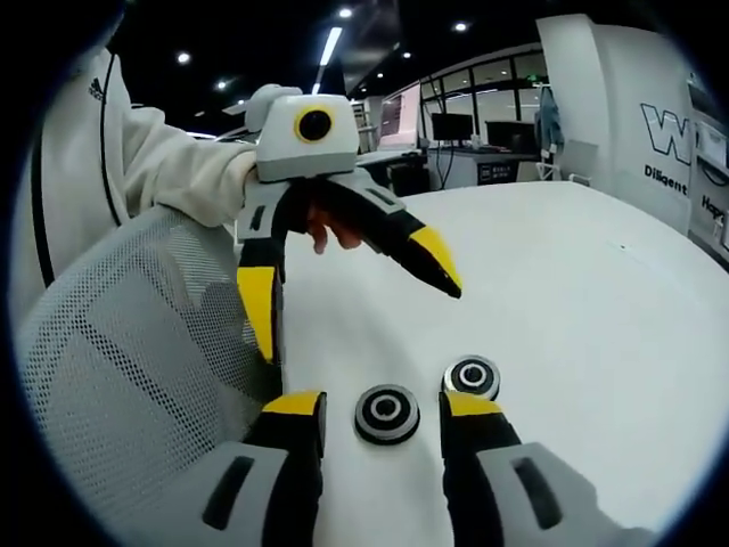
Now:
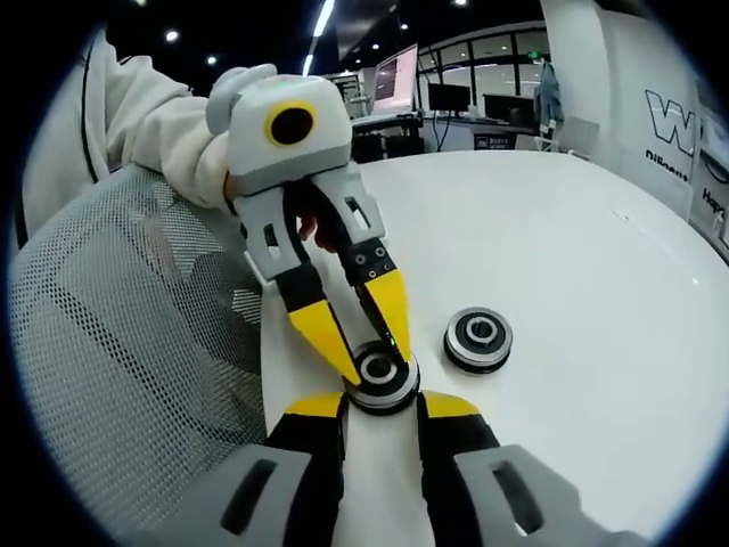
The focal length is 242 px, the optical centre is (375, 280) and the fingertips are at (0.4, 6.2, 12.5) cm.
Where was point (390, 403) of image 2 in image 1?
[396, 435]
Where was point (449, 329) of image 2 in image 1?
[445, 375]
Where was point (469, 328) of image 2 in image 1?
[463, 374]
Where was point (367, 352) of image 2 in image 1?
[376, 394]
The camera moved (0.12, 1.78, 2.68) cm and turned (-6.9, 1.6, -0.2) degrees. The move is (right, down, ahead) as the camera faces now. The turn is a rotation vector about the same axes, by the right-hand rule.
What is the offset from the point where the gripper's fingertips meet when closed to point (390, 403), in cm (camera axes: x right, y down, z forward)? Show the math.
In image 1: (396, 435)
Lens distortion: too large to triangulate
Depth ≈ 10.9 cm
Right of the camera ≈ 0.8 cm
Down from the camera ≈ 6.1 cm
From the fingertips = (right, down, depth) − fingertips = (0.8, 6.1, 10.9) − (0.4, 6.2, 12.5) = (0.4, -0.1, -1.6) cm
Between the fingers? yes
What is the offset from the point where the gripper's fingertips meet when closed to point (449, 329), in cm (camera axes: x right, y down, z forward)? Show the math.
In image 1: (445, 375)
Lens distortion: too large to triangulate
Depth ≈ 13.6 cm
Right of the camera ≈ 4.4 cm
Down from the camera ≈ 2.9 cm
From the fingertips = (right, down, depth) − fingertips = (4.4, 2.9, 13.6) − (0.4, 6.2, 12.5) = (4.0, -3.3, 1.1) cm
Between the fingers? no
